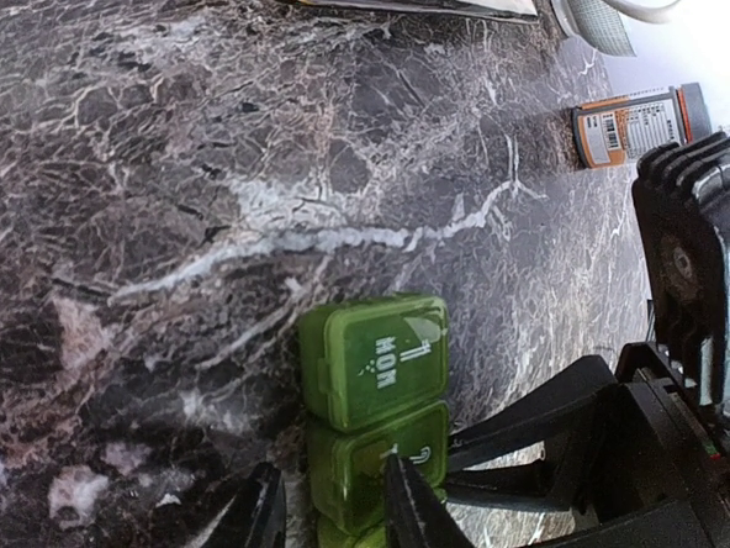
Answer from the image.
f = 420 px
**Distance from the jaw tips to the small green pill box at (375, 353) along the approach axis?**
0.014 meters

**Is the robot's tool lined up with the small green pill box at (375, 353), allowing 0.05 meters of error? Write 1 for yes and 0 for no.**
1

